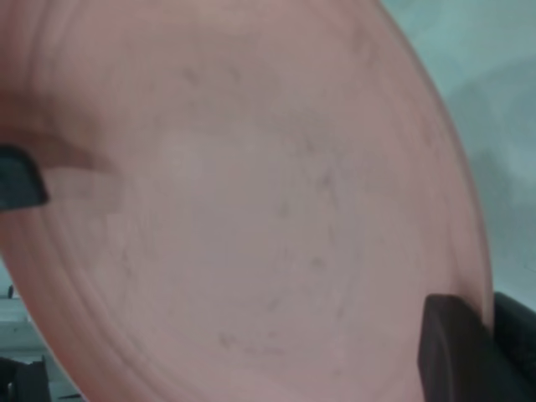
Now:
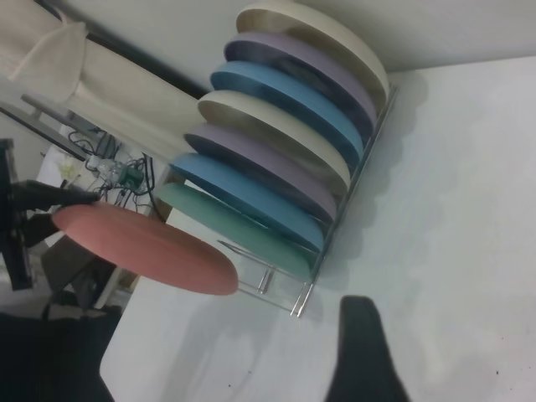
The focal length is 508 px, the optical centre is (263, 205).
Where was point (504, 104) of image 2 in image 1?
out of view
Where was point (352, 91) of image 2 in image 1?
out of view
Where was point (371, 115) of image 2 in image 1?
out of view
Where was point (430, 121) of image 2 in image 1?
out of view
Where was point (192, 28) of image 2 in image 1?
out of view
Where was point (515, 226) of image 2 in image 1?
out of view
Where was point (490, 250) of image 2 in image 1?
out of view
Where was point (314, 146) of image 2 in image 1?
out of view
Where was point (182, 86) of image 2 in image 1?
out of view
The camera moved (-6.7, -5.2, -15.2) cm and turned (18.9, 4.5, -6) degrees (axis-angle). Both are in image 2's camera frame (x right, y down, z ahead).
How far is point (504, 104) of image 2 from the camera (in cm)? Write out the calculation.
Same point in image 1: out of view, so can't triangulate
Depth ≈ 49.8 cm
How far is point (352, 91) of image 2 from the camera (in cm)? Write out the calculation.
Same point in image 1: out of view, so can't triangulate
Depth ≈ 50.7 cm
